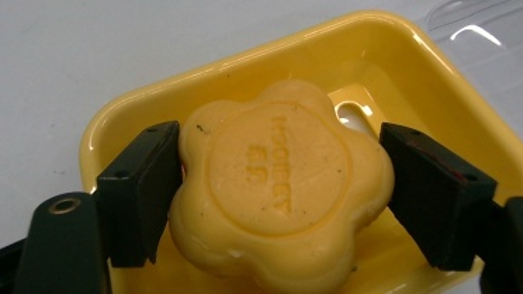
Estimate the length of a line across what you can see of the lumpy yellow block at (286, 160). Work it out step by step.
Physical size: about 5.0 cm
Edges: (251, 276), (310, 84)
Size in pixels = sqrt((310 - 251)^2 + (276 - 84)^2) = 201 px
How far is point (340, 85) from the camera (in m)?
0.132
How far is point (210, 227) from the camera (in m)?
0.075
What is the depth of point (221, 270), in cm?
6.6
